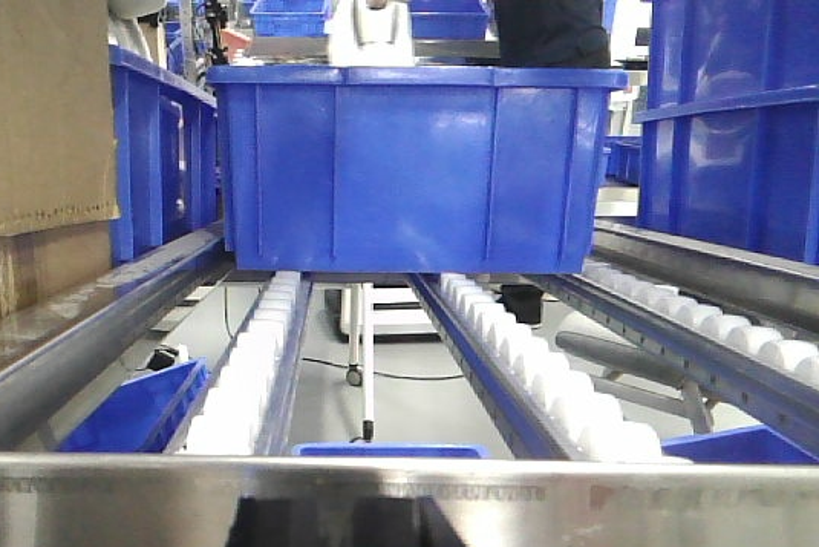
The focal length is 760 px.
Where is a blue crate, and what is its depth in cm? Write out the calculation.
Location: (426, 169)
Endpoints: (223, 168), (598, 171)
Apparent span = sqrt((598 - 223)**2 + (171 - 168)**2) = 375 px
Real span ~ 32.9 cm
Depth = focal length * real span / apparent span = 760 * 32.9 / 375 = 66.7 cm
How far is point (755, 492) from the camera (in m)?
0.195
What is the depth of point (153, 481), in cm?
19.4
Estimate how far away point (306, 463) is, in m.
0.194
